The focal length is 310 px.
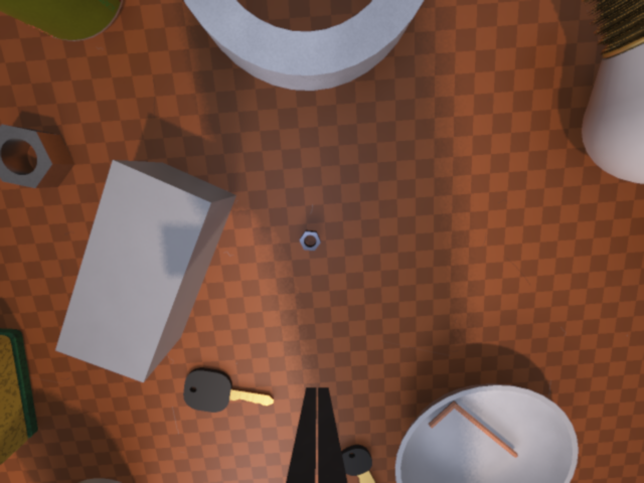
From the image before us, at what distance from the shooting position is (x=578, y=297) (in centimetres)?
17.5

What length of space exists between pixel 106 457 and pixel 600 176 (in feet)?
1.07

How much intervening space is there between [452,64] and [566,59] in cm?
5.4

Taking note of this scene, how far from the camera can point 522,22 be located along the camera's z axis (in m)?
0.14

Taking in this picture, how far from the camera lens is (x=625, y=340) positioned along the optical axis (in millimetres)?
182

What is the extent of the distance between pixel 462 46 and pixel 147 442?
0.28 metres

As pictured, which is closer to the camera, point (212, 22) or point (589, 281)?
point (212, 22)

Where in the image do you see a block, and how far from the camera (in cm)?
[143, 267], 12.7 cm

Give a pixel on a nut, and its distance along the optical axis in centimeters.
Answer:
(307,246), 16.4 centimeters

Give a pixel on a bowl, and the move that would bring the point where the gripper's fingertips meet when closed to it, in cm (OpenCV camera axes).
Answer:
[478,452], offset (9.9, 6.2, 5.5)

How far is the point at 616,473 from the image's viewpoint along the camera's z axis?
0.665 ft

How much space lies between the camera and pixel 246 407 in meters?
0.19

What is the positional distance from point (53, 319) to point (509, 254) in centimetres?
25.4

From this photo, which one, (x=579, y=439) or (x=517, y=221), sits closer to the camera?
(x=517, y=221)

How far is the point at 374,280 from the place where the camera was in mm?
171

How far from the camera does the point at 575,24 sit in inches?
5.71

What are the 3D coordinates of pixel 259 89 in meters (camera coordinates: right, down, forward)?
(-0.030, -0.073, 0.149)

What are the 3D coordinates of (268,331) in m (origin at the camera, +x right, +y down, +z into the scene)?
(-0.031, 0.051, 0.177)

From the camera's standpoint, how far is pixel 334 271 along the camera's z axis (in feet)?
0.56

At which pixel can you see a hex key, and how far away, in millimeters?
[472,421], 182 millimeters

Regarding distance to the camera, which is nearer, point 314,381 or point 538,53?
point 538,53
